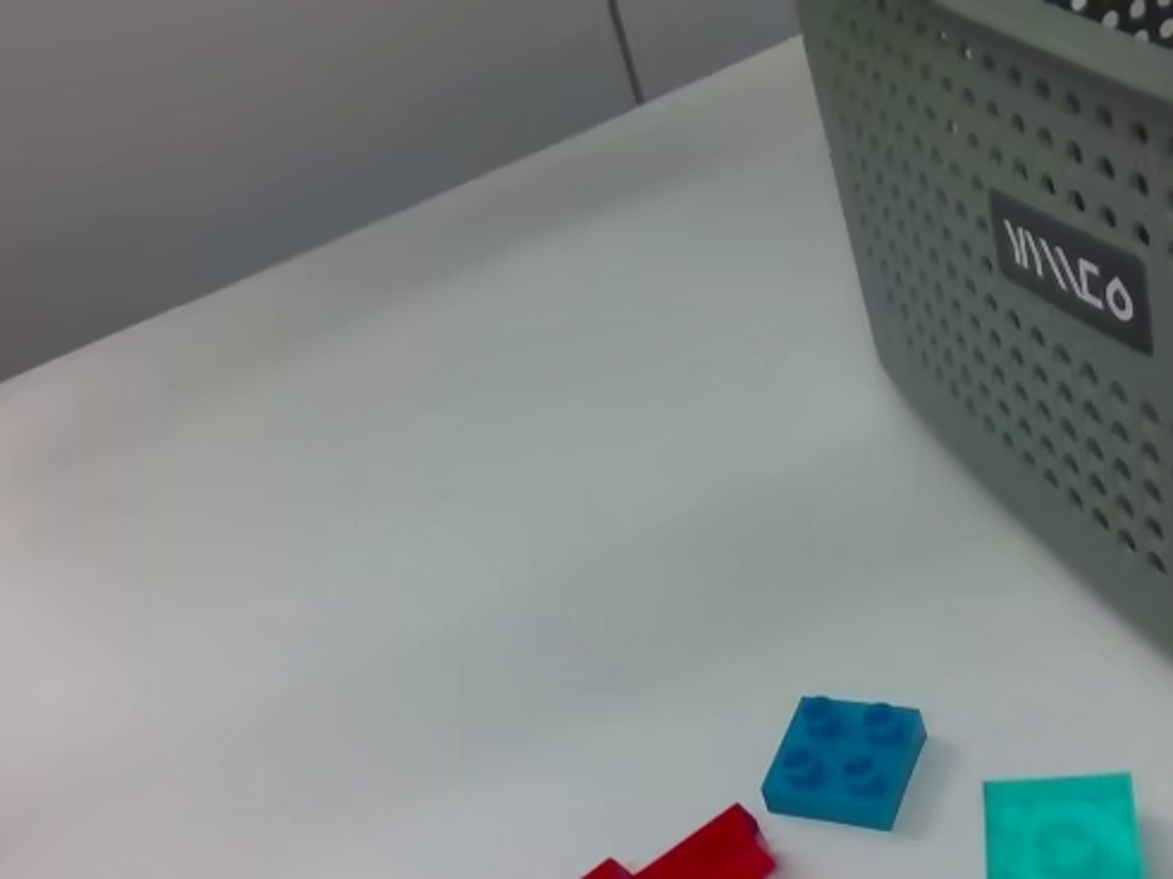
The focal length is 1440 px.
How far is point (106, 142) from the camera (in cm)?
75.9
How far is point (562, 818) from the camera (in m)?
0.372
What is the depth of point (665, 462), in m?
0.476
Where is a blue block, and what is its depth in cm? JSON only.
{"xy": [844, 760], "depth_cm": 34.4}
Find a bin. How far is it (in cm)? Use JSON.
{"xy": [1114, 359], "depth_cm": 30.1}
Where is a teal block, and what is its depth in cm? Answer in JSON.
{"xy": [1064, 846], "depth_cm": 31.0}
